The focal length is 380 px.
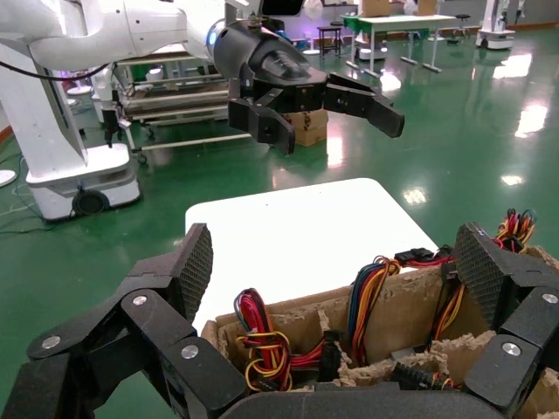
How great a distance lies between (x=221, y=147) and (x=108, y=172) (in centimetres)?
110.2

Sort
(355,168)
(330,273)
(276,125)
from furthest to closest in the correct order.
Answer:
(355,168) > (330,273) > (276,125)

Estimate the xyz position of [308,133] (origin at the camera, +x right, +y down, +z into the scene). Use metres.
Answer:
(0.236, -0.594, 3.003)

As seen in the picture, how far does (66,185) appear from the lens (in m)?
2.23

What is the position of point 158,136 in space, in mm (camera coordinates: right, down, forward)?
(-1048, -635, 3415)

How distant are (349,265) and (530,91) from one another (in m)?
4.25

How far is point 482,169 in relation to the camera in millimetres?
2526

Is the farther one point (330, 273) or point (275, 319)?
point (330, 273)

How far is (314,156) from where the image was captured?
114.72 inches

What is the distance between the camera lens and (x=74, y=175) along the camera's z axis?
216.7cm

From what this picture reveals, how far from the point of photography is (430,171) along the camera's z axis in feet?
8.42

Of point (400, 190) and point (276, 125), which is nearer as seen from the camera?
point (276, 125)

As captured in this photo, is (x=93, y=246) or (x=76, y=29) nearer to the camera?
(x=76, y=29)

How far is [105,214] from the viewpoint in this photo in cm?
240.3

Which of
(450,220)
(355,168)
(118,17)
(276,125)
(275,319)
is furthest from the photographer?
(355,168)

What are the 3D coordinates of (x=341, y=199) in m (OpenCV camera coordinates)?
(0.176, -0.028, 1.072)

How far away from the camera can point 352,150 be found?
2.97m

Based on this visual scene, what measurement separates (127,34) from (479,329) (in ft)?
2.00

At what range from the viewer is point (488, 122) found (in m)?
3.24

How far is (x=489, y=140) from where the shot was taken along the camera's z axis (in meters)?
2.93

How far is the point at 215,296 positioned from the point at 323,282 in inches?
8.67

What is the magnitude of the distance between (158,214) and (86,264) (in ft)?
1.68

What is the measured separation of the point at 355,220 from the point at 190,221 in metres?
0.43
